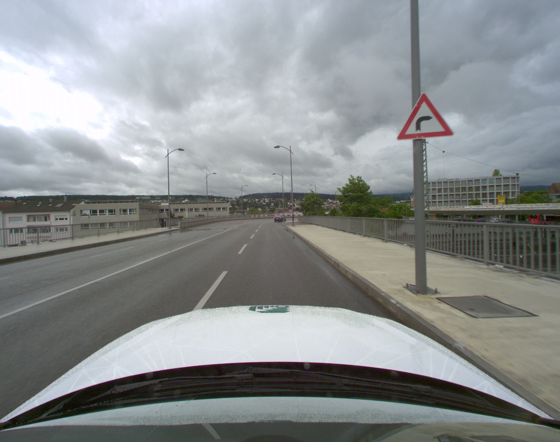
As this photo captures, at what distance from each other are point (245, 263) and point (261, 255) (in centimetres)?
153

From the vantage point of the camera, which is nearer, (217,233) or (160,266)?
(160,266)

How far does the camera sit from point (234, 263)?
296 inches

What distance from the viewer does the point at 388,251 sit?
26.7ft

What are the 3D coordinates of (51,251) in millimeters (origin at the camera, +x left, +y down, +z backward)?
(10623, 1391, -10932)

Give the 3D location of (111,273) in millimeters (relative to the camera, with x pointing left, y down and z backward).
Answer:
(4473, 1367, -6321)

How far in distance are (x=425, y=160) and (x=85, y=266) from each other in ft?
78.5

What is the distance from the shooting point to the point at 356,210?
2788 cm

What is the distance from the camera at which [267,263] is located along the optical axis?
758 cm

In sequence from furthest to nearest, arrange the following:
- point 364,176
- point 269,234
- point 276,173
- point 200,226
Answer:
point 276,173
point 200,226
point 364,176
point 269,234

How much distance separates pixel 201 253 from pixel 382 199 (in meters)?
24.5

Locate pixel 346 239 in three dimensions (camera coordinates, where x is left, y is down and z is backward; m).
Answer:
(-3.00, 0.86, -11.62)

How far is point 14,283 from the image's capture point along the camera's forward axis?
5.46 metres

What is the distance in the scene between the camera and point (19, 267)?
299 inches

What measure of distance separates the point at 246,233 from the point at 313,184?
4530 cm

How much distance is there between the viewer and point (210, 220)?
42793 millimetres

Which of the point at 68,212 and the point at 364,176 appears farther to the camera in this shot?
the point at 68,212

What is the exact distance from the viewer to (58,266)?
751 centimetres

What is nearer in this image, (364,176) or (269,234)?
(269,234)

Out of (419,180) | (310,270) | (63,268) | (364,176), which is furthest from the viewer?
(364,176)

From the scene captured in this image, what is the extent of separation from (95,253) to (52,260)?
163cm

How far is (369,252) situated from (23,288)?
8.92 metres

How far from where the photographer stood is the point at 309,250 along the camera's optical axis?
33.4 ft
